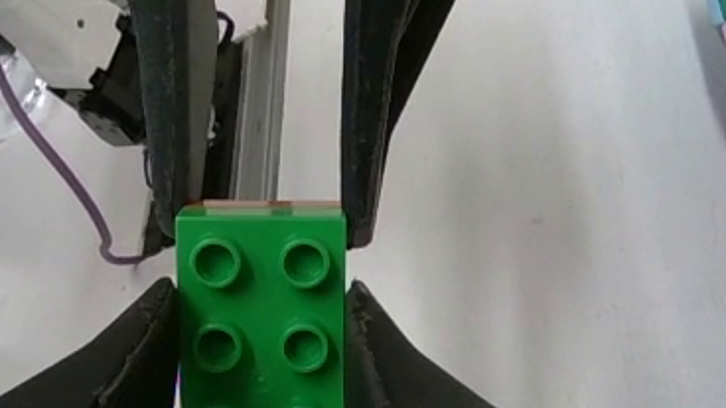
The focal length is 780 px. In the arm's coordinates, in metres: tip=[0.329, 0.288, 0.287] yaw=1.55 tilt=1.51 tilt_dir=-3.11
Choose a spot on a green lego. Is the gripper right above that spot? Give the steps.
Green lego: at (259, 265)
Spot straight below the gripper: (263, 298)
Gap right in the image ≈ 0.004 m
Gap up in the image ≈ 0.004 m
Image right, in the arm's axes = (cos(yaw), sin(yaw)) = (cos(1.55), sin(1.55)) = (0.021, 1.000)
Image up, in the arm's axes = (-sin(yaw), cos(yaw)) = (-1.000, 0.021)
Move = gap right × image right + gap up × image up = 0.004 × (0.021, 1.000) + 0.004 × (-1.000, 0.021) = (-0.004, 0.004) m
Target = tip + move = (0.329, 0.288) + (-0.004, 0.004) = (0.325, 0.292) m
Distance to move = √((-0.004)² + 0.004²) = 0.006 m
Lined up (within 0.02 m)? 0.006 < 0.02, so yes
